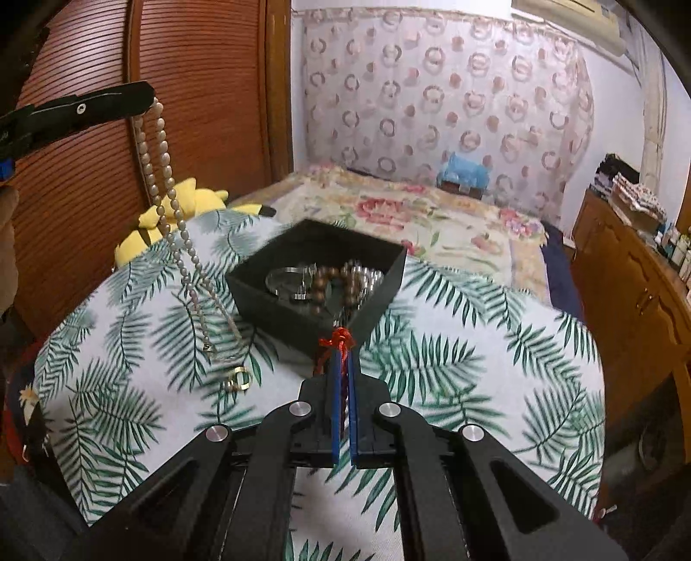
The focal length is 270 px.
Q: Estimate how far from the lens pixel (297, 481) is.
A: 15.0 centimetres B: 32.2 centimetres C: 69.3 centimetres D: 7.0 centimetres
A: A
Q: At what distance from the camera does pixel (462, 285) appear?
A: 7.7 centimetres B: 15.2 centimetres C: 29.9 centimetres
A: C
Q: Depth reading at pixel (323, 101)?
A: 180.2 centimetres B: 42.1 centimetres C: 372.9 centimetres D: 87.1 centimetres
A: A
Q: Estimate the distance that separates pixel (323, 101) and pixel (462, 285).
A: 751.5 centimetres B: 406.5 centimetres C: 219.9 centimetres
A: C
